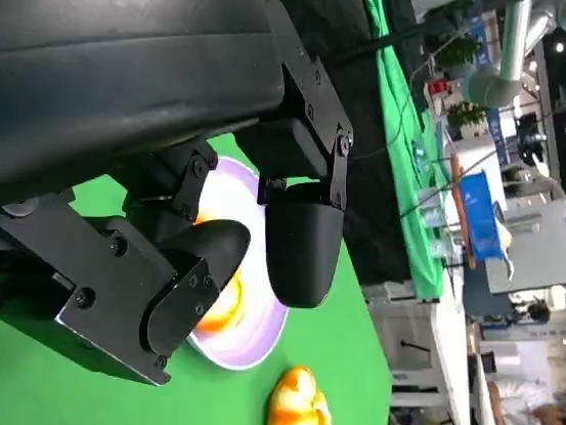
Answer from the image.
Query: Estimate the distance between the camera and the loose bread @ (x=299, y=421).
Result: Around 387 mm.
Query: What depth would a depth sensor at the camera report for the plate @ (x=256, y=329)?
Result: Around 406 mm.
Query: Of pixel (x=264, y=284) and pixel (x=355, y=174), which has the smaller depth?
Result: Pixel (x=264, y=284).
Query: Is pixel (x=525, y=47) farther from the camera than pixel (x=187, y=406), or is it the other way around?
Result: Pixel (x=525, y=47).
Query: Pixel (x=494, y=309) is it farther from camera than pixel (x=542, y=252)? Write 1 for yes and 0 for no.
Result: 1
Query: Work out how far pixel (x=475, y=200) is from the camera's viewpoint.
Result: Around 1061 mm.
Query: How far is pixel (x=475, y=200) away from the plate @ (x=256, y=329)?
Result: Around 862 mm.
